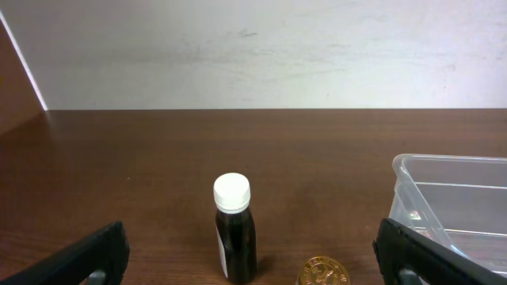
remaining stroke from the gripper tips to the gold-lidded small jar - 2.7 inches.
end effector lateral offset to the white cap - 0.6 inches to the left.
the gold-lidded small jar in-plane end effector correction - 2.2 inches to the right, then 4.4 inches down.
